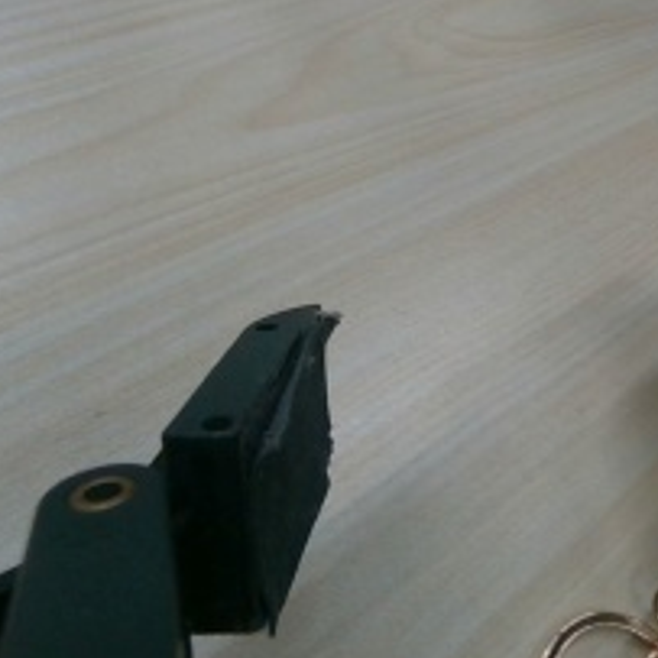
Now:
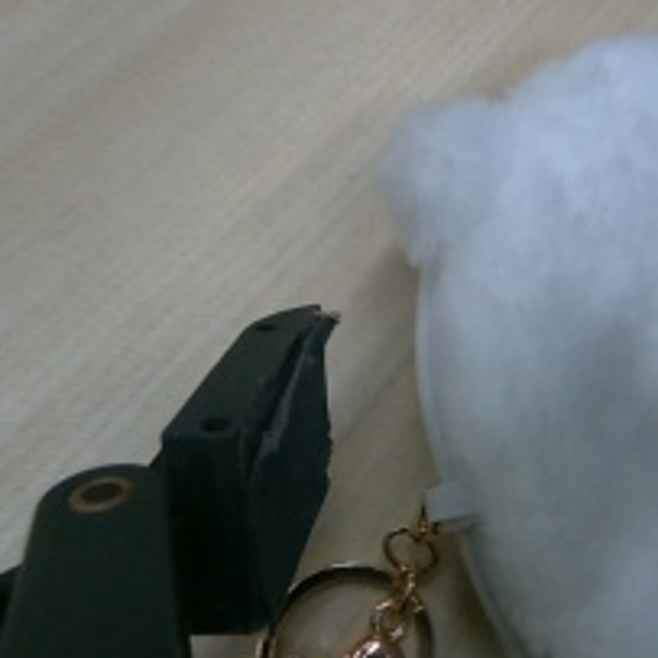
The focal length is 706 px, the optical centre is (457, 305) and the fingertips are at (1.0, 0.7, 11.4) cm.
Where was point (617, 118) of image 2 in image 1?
out of view
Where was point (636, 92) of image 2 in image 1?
out of view
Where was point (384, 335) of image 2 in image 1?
[645, 435]
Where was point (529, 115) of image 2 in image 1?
out of view
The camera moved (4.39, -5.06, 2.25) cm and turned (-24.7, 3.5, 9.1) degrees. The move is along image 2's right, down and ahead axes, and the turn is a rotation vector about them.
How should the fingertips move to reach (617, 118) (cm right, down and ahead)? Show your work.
Same point in image 1: out of view, so can't triangulate
Estimated depth ~ 12.6 cm
Right of the camera = (x - centre x) * depth / focal length = (617 - 457) * 12.6 / 706 = 2.9 cm
Down from the camera = (y - centre y) * depth / focal length = (118 - 305) * 12.6 / 706 = -3.3 cm
Offset = (right, down, depth) - fingertips = (2.9, -3.3, 12.6) - (1.0, 0.7, 11.4) = (1.9, -4.0, 1.2) cm
If I closed now, would that point be between the fingertips? no
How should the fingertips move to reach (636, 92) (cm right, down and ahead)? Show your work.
Same point in image 1: out of view, so can't triangulate
Estimated depth ~ 12.8 cm
Right of the camera = (x - centre x) * depth / focal length = (636 - 457) * 12.8 / 706 = 3.2 cm
Down from the camera = (y - centre y) * depth / focal length = (92 - 305) * 12.8 / 706 = -3.9 cm
Offset = (right, down, depth) - fingertips = (3.2, -3.9, 12.8) - (1.0, 0.7, 11.4) = (2.2, -4.6, 1.4) cm
If I closed now, would that point be between the fingertips? no
